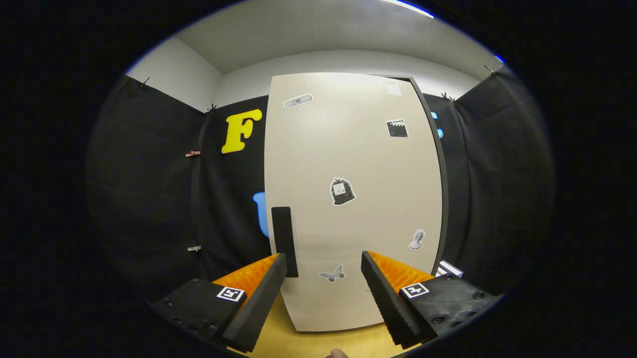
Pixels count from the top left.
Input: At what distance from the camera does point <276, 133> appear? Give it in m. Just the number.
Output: 0.279
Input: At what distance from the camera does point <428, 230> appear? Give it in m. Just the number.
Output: 0.264
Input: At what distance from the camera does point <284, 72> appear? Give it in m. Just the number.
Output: 0.898
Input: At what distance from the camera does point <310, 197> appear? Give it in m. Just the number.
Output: 0.271
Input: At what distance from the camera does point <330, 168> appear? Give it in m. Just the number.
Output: 0.274
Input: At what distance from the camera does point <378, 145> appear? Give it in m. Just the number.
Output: 0.277
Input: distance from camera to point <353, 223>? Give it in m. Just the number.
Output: 0.268
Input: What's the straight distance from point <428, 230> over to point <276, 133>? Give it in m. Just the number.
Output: 0.364
